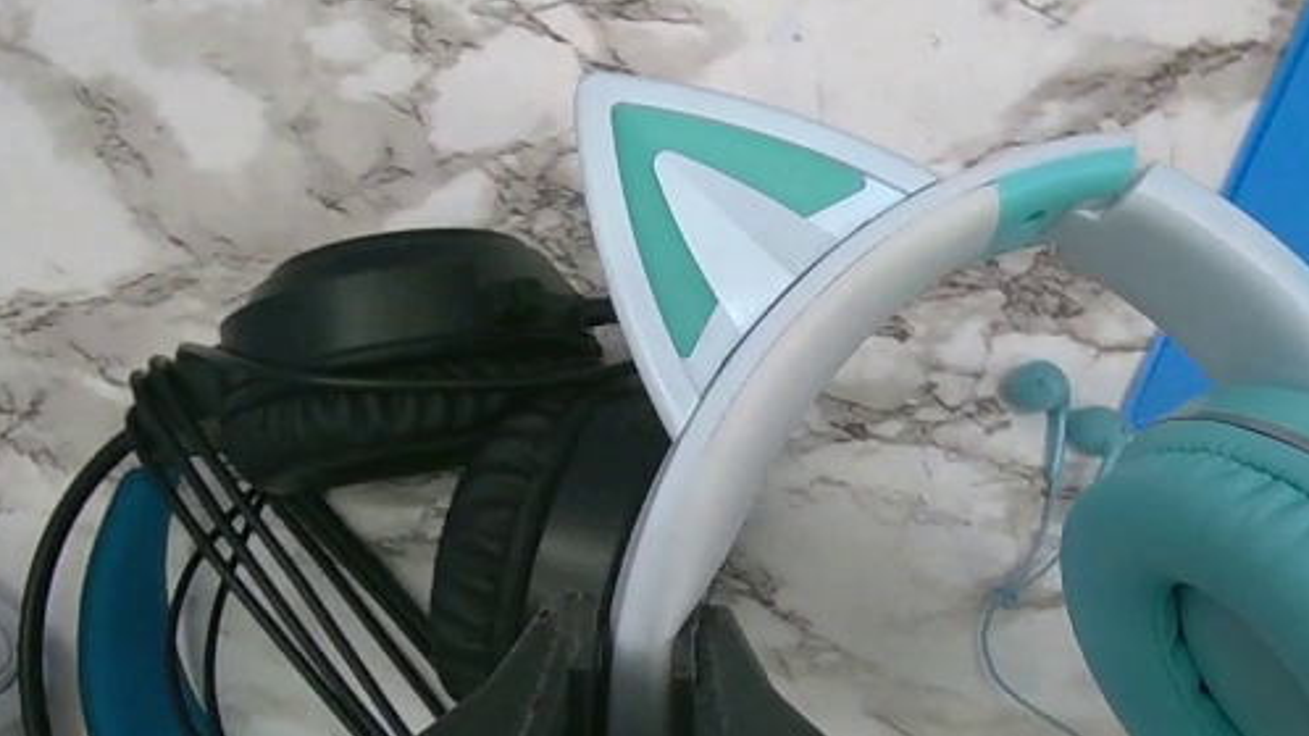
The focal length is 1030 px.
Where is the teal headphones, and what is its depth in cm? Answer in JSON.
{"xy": [1294, 561], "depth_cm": 13.4}
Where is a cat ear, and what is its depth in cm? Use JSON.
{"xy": [721, 195], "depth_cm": 14.5}
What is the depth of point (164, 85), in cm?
34.7
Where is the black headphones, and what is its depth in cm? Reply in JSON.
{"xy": [424, 350], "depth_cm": 23.9}
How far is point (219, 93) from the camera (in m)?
0.346
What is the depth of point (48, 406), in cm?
34.7
